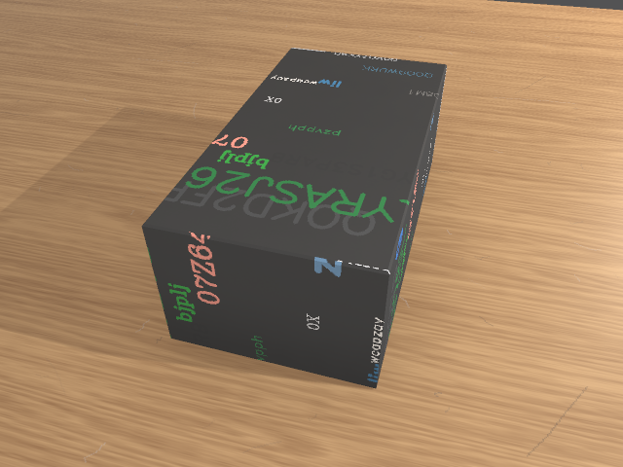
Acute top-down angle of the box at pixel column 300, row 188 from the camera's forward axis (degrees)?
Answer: 17°
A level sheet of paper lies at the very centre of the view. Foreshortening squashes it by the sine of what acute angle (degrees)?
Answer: 40°
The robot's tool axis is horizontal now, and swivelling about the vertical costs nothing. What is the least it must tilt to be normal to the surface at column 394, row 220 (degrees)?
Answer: 90°
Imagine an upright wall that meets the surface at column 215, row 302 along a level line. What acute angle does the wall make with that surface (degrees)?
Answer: 0°
